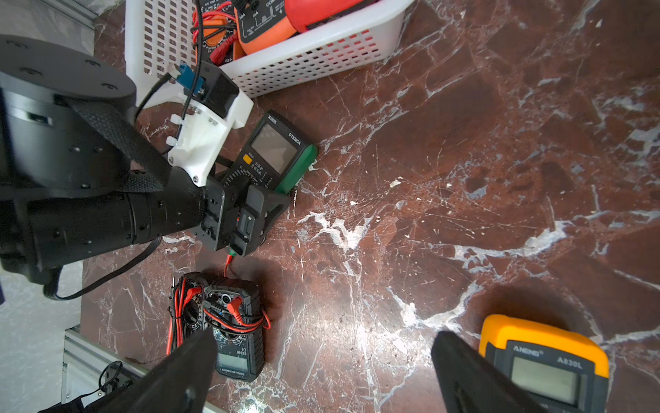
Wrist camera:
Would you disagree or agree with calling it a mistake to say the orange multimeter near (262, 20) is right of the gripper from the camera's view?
agree
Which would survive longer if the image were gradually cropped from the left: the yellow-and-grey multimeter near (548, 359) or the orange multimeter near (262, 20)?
the yellow-and-grey multimeter
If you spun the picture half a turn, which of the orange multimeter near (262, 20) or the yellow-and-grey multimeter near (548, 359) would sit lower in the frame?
the orange multimeter
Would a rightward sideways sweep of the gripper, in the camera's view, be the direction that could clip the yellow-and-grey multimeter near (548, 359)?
yes
